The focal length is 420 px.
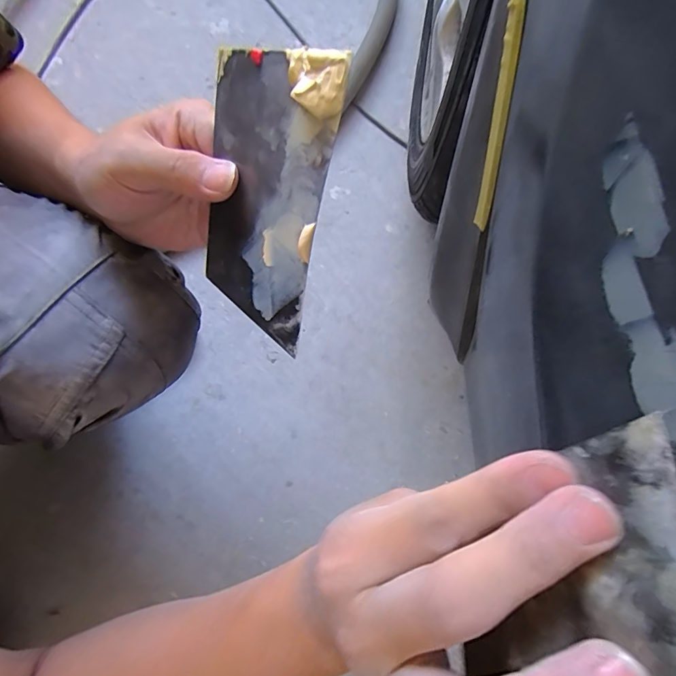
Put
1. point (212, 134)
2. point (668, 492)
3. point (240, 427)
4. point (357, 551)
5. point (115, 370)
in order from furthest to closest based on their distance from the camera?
point (240, 427), point (115, 370), point (212, 134), point (357, 551), point (668, 492)

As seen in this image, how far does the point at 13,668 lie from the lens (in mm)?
246

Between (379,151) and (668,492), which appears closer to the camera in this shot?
(668,492)

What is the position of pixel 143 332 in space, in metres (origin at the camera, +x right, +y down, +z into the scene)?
(-0.120, -0.003, 0.259)

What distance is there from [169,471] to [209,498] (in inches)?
2.72

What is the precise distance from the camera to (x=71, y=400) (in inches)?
9.25

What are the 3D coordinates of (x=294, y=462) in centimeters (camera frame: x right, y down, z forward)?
(-6.0, 17.4, 58.5)

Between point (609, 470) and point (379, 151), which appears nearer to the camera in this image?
point (609, 470)

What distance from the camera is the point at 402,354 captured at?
61.4cm

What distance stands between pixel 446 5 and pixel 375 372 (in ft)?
1.42

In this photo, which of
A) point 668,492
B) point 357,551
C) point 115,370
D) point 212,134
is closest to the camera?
point 668,492

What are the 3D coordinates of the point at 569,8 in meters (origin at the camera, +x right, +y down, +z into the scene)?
(0.070, -0.099, 0.127)

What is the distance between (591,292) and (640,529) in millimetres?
68

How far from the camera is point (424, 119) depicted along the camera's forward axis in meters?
0.58

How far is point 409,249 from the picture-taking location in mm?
653

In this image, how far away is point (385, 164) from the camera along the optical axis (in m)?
0.68

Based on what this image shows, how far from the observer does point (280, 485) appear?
57.8 centimetres

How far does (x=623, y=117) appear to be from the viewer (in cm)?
11.0

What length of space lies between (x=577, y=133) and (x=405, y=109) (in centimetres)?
65.3

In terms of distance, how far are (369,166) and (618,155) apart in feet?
1.98

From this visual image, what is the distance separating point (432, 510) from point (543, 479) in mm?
38

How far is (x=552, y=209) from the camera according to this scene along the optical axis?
5.74 inches
